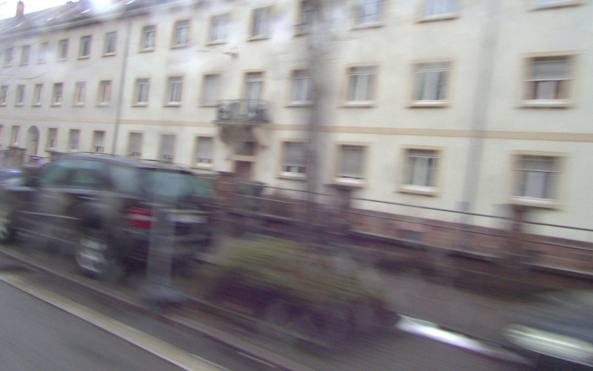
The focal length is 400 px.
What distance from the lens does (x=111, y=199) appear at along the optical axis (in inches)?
225

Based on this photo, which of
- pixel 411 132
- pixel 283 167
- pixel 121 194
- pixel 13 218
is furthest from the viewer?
pixel 283 167

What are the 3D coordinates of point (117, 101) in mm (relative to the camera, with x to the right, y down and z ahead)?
(-10661, -4818, 24085)

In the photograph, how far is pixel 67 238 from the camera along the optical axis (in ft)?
20.6

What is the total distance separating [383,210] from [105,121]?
1834 centimetres

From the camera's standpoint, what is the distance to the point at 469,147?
13.4 metres

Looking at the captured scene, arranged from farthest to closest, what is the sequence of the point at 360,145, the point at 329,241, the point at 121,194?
the point at 360,145 > the point at 329,241 > the point at 121,194

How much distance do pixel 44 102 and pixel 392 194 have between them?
85.9 ft

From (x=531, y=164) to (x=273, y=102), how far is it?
1038 centimetres

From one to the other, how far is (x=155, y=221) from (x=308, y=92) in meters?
2.85

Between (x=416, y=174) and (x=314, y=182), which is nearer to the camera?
(x=314, y=182)

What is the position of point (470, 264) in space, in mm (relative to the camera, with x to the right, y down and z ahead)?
(3320, 1436, 7542)

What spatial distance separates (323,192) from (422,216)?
9.81 meters

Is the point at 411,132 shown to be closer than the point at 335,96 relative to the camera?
No

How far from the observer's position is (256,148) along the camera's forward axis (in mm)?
20221

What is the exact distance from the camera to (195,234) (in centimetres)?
621

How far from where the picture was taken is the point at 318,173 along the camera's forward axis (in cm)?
510

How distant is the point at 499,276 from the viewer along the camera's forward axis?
7.23 m

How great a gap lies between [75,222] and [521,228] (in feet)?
24.4

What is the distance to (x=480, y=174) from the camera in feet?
43.1

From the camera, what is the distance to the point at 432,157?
1420 cm

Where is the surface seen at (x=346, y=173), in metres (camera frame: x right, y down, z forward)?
(2.02, -0.46, 15.87)

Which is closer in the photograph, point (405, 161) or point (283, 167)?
point (405, 161)
